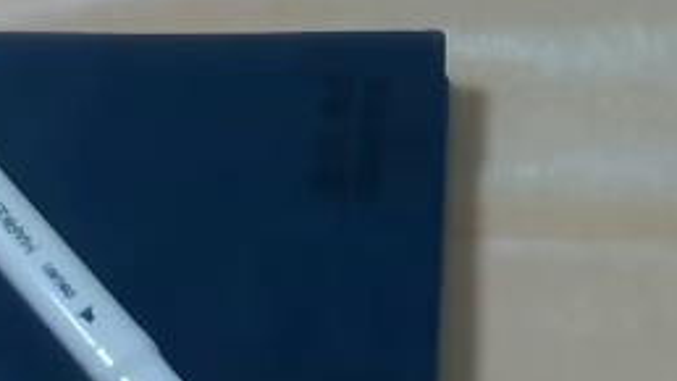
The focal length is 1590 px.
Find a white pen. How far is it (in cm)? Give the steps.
Pixel: (9, 229)
Edge pixels: (21, 295), (72, 250)
Span in pixels = √((72 − 21)² + (295 − 250)²) = 68 px
True span ≈ 1.5 cm
Distance = focal length × true span / span in pixels = 1590 × 1.5 / 68 = 35.1 cm
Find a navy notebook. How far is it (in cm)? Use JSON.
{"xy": [247, 182], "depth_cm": 41.6}
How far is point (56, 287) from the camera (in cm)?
37.8
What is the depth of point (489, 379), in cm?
40.1
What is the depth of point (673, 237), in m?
0.428
